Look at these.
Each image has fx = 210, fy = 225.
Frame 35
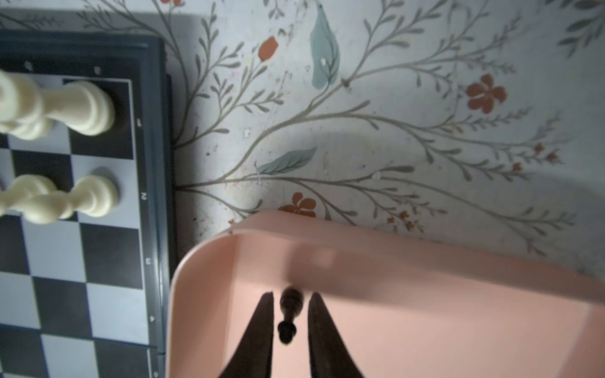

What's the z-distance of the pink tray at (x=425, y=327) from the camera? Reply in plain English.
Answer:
Roughly 4.1 inches from the viewpoint.
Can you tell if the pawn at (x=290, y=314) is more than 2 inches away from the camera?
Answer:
yes
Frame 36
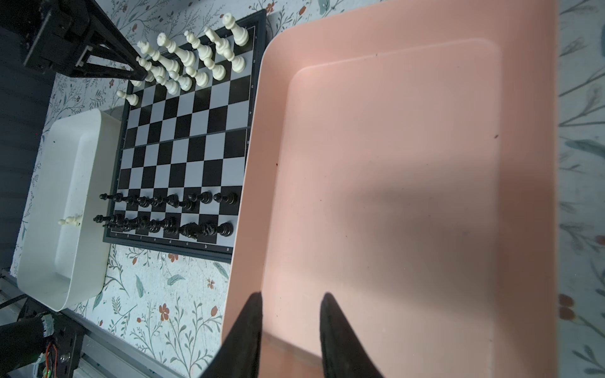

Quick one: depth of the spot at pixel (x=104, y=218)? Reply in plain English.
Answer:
Its depth is about 10.9 inches.
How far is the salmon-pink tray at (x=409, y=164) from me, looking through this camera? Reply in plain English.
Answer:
I'd estimate 6.5 inches.
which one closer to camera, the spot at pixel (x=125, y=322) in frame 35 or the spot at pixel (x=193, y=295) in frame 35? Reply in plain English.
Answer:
The spot at pixel (x=193, y=295) in frame 35.
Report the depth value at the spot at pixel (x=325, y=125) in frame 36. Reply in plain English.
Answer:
The spot at pixel (x=325, y=125) in frame 36 sits about 7.8 inches away.
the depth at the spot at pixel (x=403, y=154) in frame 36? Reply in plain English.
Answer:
Its depth is about 6.6 inches.
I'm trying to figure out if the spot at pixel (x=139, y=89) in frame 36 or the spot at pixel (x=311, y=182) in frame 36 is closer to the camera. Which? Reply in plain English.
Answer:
That would be the spot at pixel (x=311, y=182) in frame 36.
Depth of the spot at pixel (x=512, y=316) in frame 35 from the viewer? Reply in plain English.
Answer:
About 4.0 inches.
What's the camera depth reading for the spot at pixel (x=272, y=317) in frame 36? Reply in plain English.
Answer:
It's about 7.6 inches away.
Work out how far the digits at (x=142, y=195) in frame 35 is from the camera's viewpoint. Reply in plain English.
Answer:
It's 3.4 inches away.
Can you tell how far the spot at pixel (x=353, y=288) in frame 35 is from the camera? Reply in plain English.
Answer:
I'd say 4.1 inches.
